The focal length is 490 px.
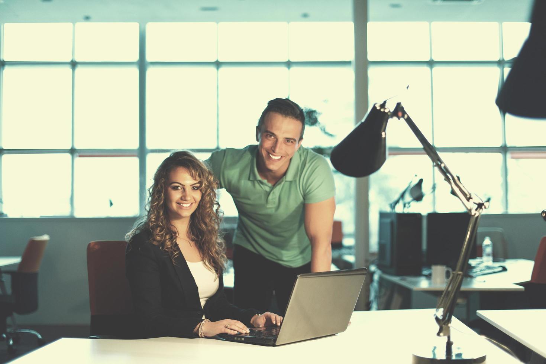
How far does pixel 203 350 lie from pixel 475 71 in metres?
5.93

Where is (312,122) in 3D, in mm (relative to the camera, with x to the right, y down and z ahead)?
(425, -638, 5289)

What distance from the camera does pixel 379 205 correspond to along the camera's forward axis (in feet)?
19.7

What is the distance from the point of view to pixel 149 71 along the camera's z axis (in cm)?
613

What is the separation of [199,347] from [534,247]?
5135 millimetres

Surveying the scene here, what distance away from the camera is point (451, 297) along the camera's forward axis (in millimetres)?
1167

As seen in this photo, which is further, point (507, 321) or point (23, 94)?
point (23, 94)

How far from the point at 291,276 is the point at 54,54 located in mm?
5229

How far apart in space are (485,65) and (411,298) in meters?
3.36

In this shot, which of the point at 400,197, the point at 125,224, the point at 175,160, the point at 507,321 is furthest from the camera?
the point at 125,224

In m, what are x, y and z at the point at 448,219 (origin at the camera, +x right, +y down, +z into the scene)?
(1.27, 0.27, 3.58)

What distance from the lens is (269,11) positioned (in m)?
5.87

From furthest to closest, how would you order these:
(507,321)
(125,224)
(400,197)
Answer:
(125,224), (400,197), (507,321)

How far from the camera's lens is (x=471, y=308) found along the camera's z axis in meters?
3.98

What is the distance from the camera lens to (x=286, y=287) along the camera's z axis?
2.27 m

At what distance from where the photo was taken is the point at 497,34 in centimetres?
634

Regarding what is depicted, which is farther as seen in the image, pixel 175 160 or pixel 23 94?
pixel 23 94

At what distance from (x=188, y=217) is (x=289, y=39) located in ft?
15.7

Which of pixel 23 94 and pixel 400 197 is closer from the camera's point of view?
pixel 400 197

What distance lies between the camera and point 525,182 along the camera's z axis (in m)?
6.10

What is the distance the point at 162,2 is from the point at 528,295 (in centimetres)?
465

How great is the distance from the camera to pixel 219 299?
1.88 meters

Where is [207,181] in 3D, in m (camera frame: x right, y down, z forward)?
(-0.26, 0.00, 1.94)
